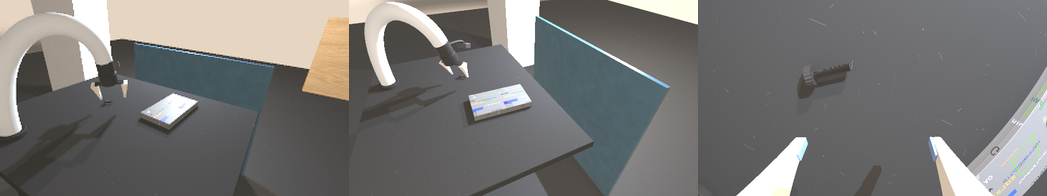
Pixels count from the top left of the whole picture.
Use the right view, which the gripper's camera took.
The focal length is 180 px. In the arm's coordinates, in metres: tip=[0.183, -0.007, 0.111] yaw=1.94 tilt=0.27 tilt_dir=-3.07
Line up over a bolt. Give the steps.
Bolt: pixel (814, 75)
Where the gripper would land: (865, 116)
Offset right in the image ≈ -0.043 m
Offset up in the image ≈ 0.044 m
Image right, in the arm's axes = (cos(yaw), sin(yaw)) = (cos(1.94), sin(1.94)) = (-0.361, 0.933)
Image up, in the arm's axes = (-sin(yaw), cos(yaw)) = (-0.933, -0.361)
Move = offset right × image right + offset up × image up = -0.043 × (-0.361, 0.933) + 0.044 × (-0.933, -0.361) = (-0.026, -0.056) m
Target = tip + move = (0.183, -0.007) + (-0.026, -0.056) = (0.157, -0.063) m
Distance to move = √((-0.026)² + (-0.056)²) = 0.062 m
Lined up already (within 0.02 m)? 0.062 ≥ 0.02, so no
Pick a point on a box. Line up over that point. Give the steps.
Box: pixel (1033, 132)
Where the gripper would land: (865, 116)
Offset right in the image ≈ 0.214 m
Offset up in the image ≈ -0.026 m
Image right, in the arm's axes = (cos(yaw), sin(yaw)) = (cos(1.94), sin(1.94)) = (-0.361, 0.933)
Image up, in the arm's axes = (-sin(yaw), cos(yaw)) = (-0.933, -0.361)
Move = offset right × image right + offset up × image up = 0.214 × (-0.361, 0.933) + (-0.026) × (-0.933, -0.361) = (-0.053, 0.209) m
Target = tip + move = (0.183, -0.007) + (-0.053, 0.209) = (0.130, 0.202) m
Distance to move = √((-0.053)² + 0.209²) = 0.216 m
Lined up already (within 0.02 m)? 0.216 ≥ 0.02, so no
